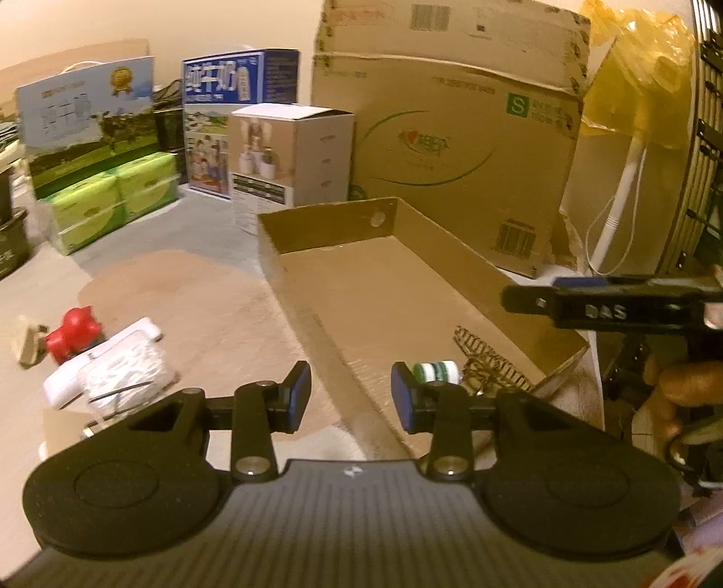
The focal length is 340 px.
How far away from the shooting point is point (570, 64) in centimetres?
28.2

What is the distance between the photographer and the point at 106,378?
21.8cm

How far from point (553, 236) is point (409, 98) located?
397 mm

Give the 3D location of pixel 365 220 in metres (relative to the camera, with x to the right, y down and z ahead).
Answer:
(0.018, -0.092, 0.469)

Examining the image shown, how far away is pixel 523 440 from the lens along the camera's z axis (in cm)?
6.4

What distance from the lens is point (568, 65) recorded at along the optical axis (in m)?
0.284

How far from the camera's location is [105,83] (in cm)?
37.6

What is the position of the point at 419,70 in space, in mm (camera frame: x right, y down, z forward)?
(89, -284, 374)

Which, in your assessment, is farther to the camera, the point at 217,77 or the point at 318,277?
the point at 217,77

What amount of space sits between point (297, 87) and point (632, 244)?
89.8 centimetres

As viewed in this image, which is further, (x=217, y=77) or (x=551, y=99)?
(x=217, y=77)

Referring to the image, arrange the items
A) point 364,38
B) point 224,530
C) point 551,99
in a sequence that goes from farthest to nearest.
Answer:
1. point 364,38
2. point 551,99
3. point 224,530

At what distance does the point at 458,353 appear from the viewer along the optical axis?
32.0cm

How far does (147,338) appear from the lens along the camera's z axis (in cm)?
26.4

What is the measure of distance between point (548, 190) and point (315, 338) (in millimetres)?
350

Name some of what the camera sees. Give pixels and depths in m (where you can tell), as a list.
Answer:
- red toy (75,334): 0.244 m
- big cardboard box (452,135): 0.401 m
- smaller white box (289,153): 0.378 m
- small green-and-white bottle (436,371): 0.262 m
- striped braided cord (488,357)
- shallow open cardboard tray (316,217): 0.427 m

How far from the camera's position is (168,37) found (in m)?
1.163

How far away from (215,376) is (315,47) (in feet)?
1.558
